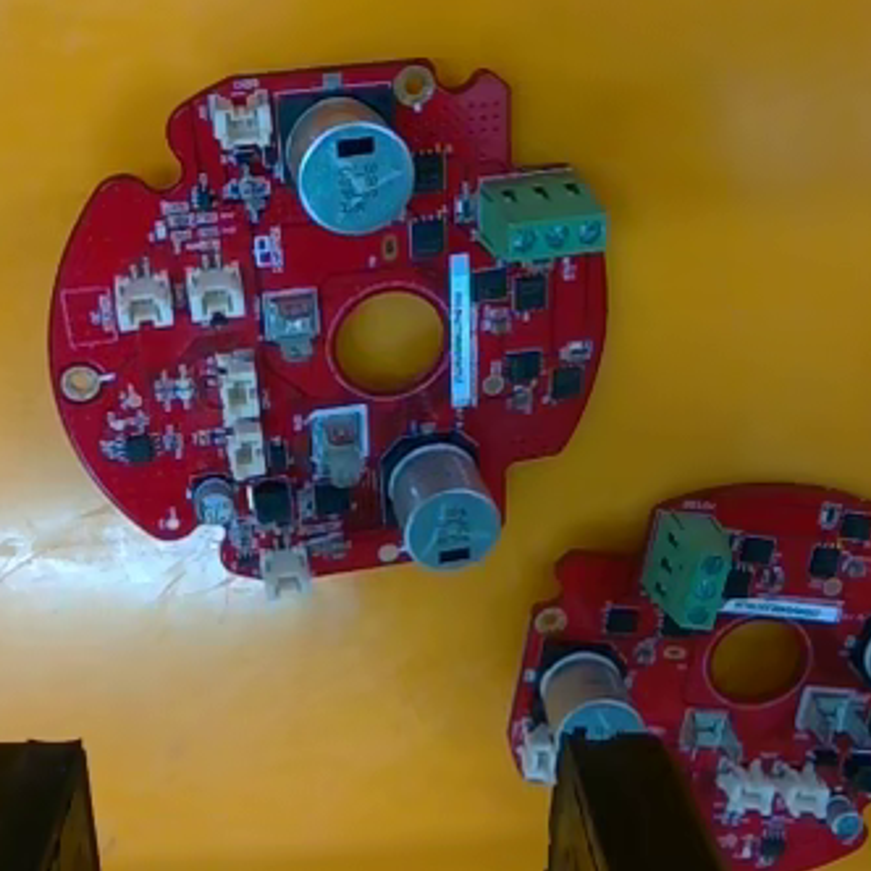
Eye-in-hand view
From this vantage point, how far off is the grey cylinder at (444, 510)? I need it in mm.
About 164 millimeters.

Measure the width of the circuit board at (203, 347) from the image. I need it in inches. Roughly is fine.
About 4 inches.

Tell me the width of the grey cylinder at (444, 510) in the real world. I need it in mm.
About 15 millimeters.

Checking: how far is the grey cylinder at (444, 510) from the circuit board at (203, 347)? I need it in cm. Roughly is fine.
About 5 centimeters.

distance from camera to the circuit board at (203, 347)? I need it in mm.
About 163 millimeters.

